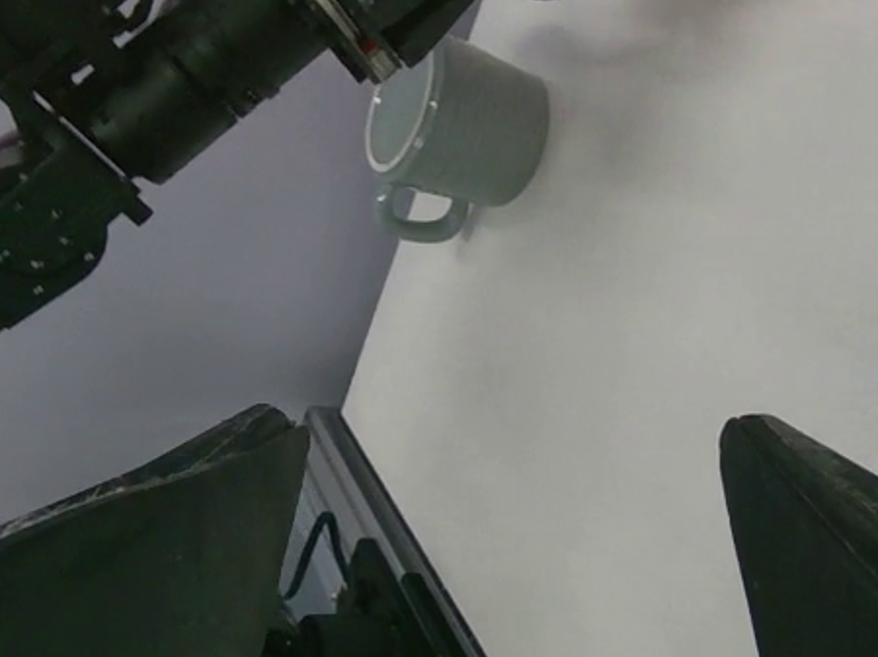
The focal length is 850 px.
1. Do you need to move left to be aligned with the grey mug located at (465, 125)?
yes
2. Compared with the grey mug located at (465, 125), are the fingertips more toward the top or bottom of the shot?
bottom
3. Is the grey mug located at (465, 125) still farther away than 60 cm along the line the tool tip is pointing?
no
